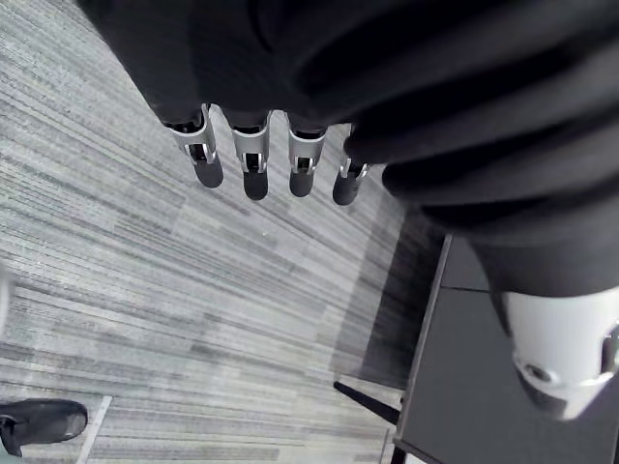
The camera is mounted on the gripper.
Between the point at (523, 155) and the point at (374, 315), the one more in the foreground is the point at (523, 155).
